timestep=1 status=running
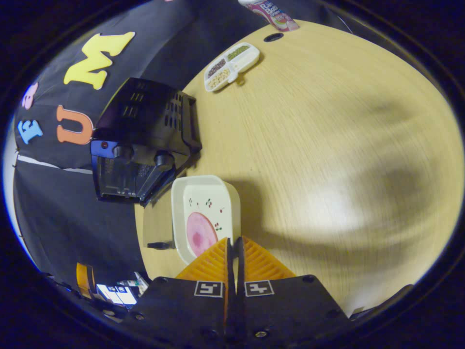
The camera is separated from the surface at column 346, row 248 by 9.3 centimetres.
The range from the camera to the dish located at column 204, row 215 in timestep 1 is 19.4 centimetres.
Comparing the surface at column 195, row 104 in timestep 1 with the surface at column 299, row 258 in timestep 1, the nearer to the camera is the surface at column 299, row 258 in timestep 1.
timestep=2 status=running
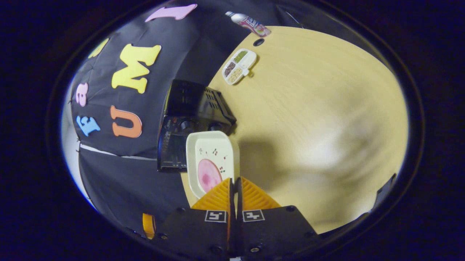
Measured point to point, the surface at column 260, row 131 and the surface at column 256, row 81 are 15.9 centimetres apart.
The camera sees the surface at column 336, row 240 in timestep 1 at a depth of 10.4 centimetres.
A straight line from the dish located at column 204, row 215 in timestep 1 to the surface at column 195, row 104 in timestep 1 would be 30.4 centimetres long.
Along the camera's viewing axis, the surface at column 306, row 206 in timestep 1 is 13.3 centimetres out.
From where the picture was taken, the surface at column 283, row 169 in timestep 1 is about 15.7 centimetres away.
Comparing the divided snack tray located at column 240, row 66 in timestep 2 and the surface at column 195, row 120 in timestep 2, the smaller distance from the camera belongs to the surface at column 195, row 120 in timestep 2.
